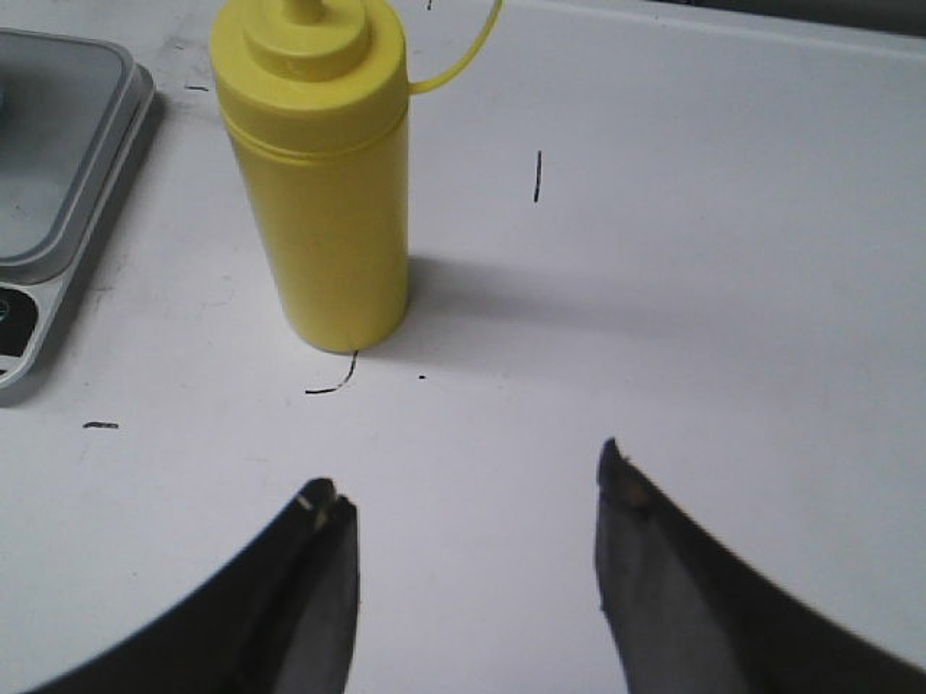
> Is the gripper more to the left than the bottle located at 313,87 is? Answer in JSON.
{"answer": false}
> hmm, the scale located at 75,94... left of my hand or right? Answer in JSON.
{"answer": "left"}
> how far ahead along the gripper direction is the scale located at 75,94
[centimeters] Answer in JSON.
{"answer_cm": 28.9}
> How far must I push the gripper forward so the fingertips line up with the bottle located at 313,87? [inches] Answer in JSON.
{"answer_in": 5.0}
